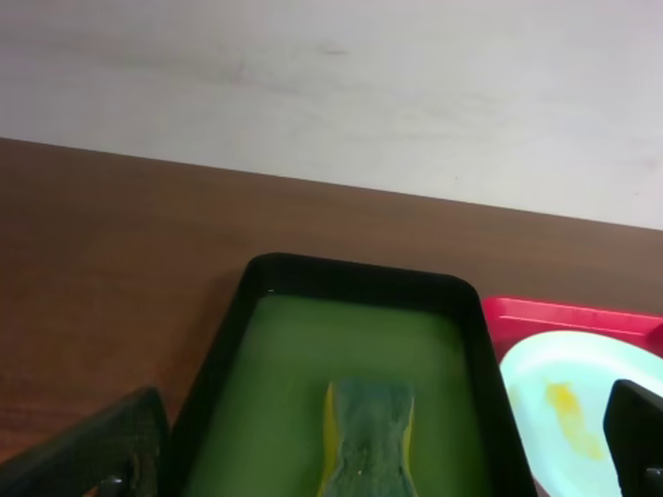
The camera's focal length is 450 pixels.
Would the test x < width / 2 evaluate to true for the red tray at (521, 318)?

no

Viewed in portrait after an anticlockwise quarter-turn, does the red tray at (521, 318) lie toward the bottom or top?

top

